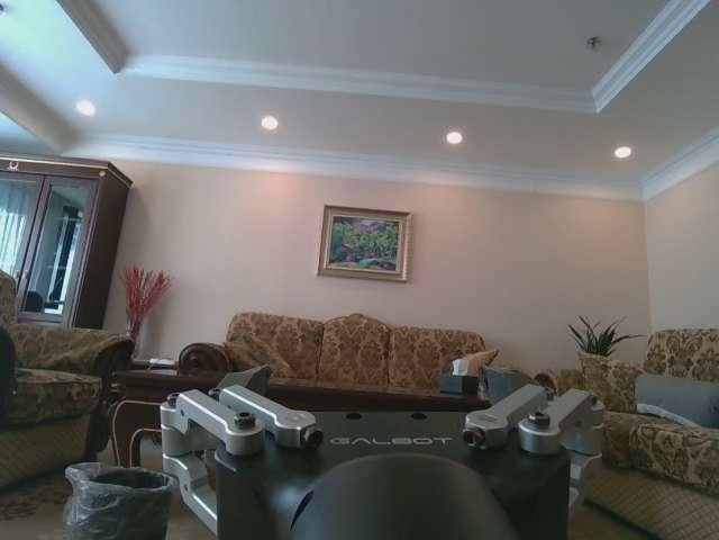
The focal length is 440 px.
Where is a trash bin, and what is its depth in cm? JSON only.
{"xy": [119, 500], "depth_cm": 100.7}
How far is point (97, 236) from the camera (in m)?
3.536
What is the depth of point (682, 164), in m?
3.614
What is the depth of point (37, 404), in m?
1.681
